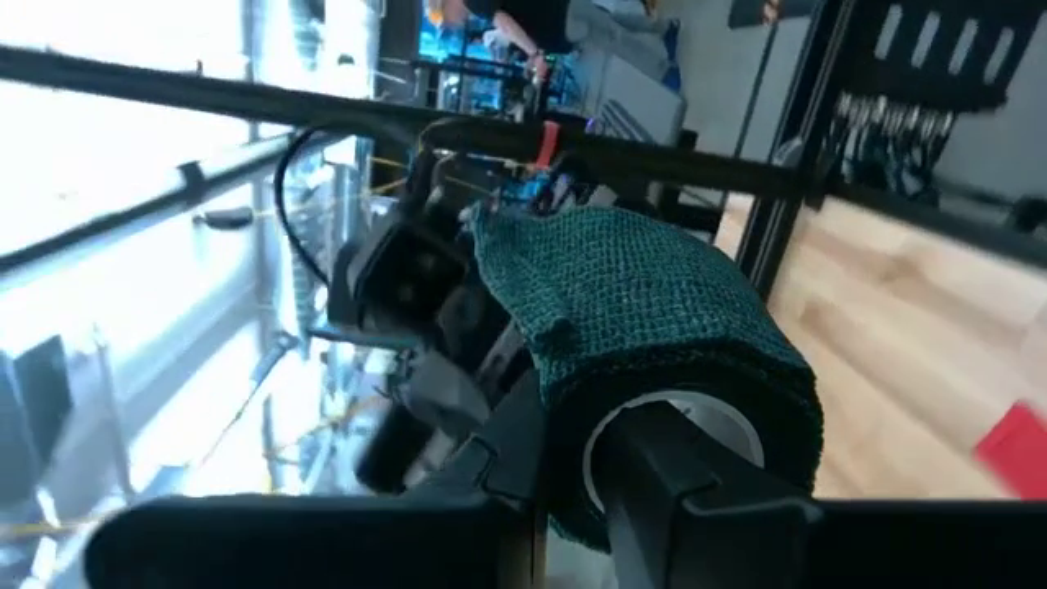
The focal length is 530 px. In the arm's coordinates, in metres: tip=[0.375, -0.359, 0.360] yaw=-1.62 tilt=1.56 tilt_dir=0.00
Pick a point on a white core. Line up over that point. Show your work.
White core: pixel (730, 429)
Spot straight below the gripper: right of the image
Gap right in the image ≈ 0.008 m, ignoring height (the point only appears left of the landing spot because of the viewpoint)
Gap up in the image ≈ -0.019 m
Image right, in the arm's axes = (cos(yaw), sin(yaw)) = (cos(-1.62), sin(-1.62)) = (-0.049, -0.999)
Image up, in the arm's axes = (-sin(yaw), cos(yaw)) = (0.999, -0.049)
Move = gap right × image right + gap up × image up = 0.008 × (-0.049, -0.999) + (-0.019) × (0.999, -0.049) = (-0.019, -0.007) m
Target = tip + move = (0.375, -0.359) + (-0.019, -0.007) = (0.356, -0.366) m
Length of the move = √((-0.019)² + (-0.007)²) = 0.02025 m
Lined up before the move (within 0.02 m)? 0.02025 ≥ 0.02, so no
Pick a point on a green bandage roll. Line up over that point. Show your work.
Green bandage roll: pixel (656, 319)
Spot straight below the gripper: right of the image
Gap right in the image ≈ 0.025 m, ignoring height (the point only appears left of the landing spot because of the viewpoint)
Gap up in the image ≈ -0.016 m
Image right, in the arm's axes = (cos(yaw), sin(yaw)) = (cos(-1.62), sin(-1.62)) = (-0.049, -0.999)
Image up, in the arm's axes = (-sin(yaw), cos(yaw)) = (0.999, -0.049)
Move = gap right × image right + gap up × image up = 0.025 × (-0.049, -0.999) + (-0.016) × (0.999, -0.049) = (-0.017, -0.024) m
Target = tip + move = (0.375, -0.359) + (-0.017, -0.024) = (0.358, -0.383) m
Length of the move = √((-0.017)² + (-0.024)²) = 0.029 m
Lined up before the move (within 0.02 m)? 0.029 ≥ 0.02, so no
